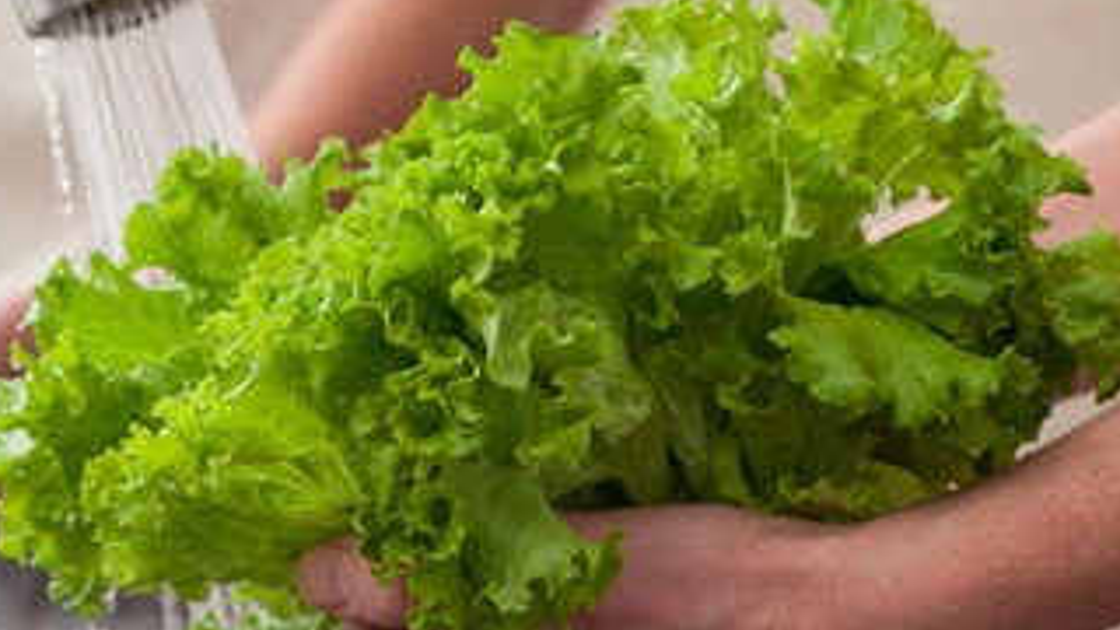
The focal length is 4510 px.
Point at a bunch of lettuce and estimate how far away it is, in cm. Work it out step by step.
Position in the image: (540, 348)
Edges: (5, 537), (1076, 169)
Apparent size = sqrt((1076 - 5)^2 + (537 - 169)^2) = 1132 px
Physical size: about 26.7 cm
Distance = focal length * physical size / apparent size = 4510 * 26.7 / 1132 = 106.4 cm
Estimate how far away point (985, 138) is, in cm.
109.3
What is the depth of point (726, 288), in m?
1.055
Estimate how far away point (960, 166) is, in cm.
108.8
